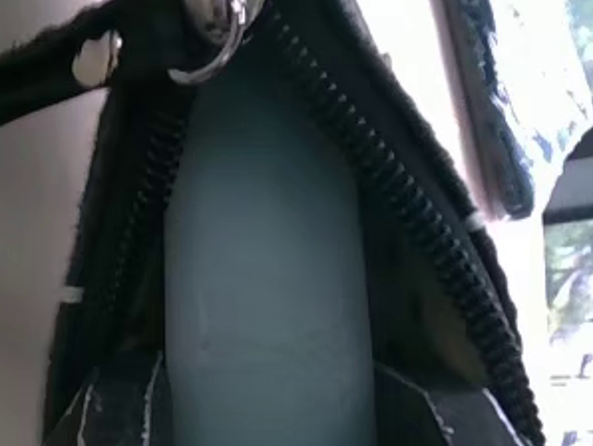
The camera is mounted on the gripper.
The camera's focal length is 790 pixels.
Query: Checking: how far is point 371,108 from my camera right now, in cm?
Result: 8.7
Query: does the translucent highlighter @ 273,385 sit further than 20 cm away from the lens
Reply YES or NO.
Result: NO.
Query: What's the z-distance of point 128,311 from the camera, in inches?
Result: 3.5
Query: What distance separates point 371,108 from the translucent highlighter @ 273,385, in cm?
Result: 3.1
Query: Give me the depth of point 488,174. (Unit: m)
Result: 0.451
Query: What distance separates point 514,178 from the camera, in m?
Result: 0.453
